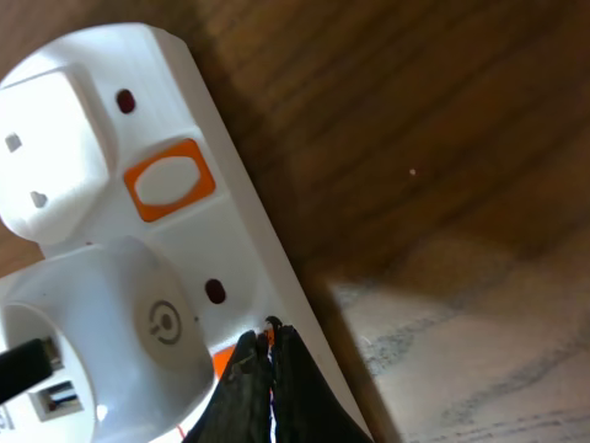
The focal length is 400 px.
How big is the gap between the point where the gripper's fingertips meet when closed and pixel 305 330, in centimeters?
2.0

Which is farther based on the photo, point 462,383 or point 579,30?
point 462,383

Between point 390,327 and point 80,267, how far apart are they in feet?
0.27

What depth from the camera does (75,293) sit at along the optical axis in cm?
7.6

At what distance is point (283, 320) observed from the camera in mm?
105

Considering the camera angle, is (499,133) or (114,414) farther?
(499,133)

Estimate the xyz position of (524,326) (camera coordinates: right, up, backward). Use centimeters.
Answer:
(5.8, -2.7, -10.6)

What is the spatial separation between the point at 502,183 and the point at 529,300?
30 mm

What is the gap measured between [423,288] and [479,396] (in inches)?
1.30

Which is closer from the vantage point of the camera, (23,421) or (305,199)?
(23,421)

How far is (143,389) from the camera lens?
7.6 centimetres

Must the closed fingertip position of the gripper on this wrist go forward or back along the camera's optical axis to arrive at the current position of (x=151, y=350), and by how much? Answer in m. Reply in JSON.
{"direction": "back", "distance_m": 0.018}

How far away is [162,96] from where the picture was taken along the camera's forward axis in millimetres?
101

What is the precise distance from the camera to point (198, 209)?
10.3 centimetres

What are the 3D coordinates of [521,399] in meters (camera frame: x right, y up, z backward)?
(0.059, -0.046, -0.110)

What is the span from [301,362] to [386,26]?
83 millimetres

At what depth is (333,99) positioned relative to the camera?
0.11 m

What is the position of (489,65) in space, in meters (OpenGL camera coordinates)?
(0.046, 0.037, -0.098)

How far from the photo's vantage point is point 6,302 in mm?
79

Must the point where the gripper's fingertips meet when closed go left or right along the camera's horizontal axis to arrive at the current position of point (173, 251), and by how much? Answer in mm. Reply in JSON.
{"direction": "left", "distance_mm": 23}

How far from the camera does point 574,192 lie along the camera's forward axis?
9.8cm

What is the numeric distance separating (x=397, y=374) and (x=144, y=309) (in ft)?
0.25

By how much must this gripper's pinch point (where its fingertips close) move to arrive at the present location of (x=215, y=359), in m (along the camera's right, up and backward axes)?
(-0.012, -0.002, -0.009)

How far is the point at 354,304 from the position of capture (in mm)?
118

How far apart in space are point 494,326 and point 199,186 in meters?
0.09
